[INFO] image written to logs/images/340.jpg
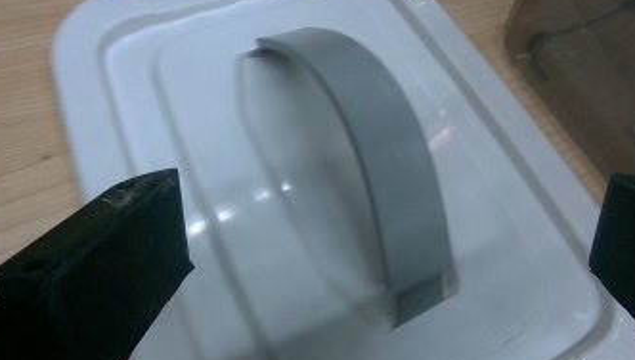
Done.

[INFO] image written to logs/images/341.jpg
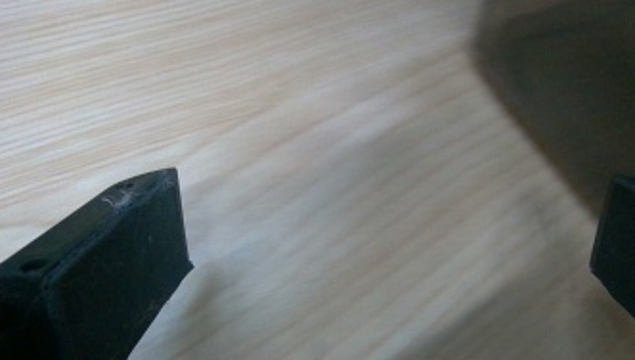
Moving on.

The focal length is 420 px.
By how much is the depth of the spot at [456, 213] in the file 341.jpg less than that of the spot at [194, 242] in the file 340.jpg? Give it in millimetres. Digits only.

37

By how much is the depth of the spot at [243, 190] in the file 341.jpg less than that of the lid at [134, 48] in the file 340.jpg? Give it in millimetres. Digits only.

73

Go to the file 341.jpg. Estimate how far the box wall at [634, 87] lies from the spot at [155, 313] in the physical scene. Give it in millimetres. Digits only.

175

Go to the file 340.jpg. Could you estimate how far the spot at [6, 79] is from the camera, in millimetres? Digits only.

184

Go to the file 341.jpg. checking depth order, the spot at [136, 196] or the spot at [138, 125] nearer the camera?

spot at [136, 196]

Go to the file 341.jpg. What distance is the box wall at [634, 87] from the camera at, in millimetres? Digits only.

147

